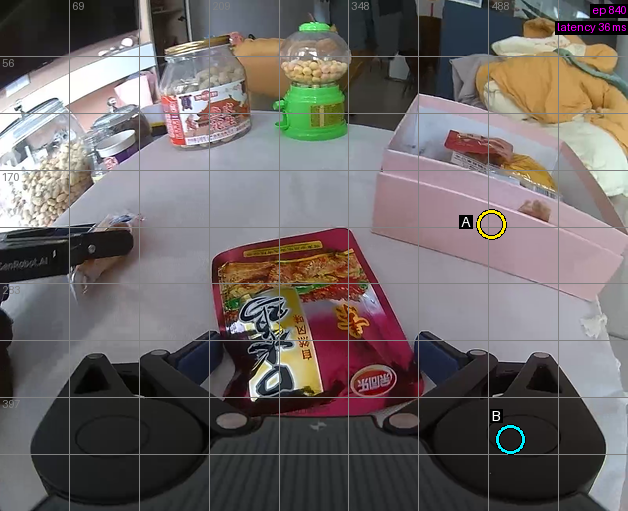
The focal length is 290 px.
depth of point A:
16.6 centimeters.
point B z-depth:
4.3 centimeters.
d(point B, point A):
15.7 centimeters.
